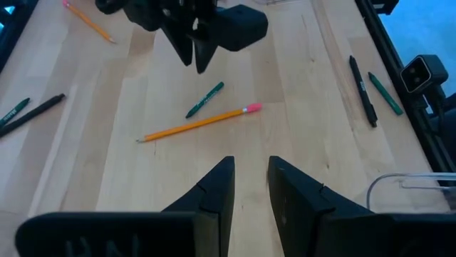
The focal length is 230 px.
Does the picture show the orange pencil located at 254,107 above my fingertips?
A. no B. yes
B. yes
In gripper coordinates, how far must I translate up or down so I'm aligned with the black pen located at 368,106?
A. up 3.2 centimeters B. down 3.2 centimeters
B. down 3.2 centimeters
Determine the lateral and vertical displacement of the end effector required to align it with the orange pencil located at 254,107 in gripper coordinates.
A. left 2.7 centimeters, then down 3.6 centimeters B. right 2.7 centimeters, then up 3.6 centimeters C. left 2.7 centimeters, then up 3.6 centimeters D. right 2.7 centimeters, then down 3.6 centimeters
D. right 2.7 centimeters, then down 3.6 centimeters
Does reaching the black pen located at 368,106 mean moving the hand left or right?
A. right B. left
A. right
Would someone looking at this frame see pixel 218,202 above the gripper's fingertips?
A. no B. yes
A. no
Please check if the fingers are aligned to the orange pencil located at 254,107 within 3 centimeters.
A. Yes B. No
B. No
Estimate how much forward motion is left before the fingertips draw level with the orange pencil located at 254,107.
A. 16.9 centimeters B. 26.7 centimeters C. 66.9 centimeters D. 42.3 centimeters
B. 26.7 centimeters
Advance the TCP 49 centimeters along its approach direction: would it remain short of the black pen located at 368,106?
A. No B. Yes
A. No
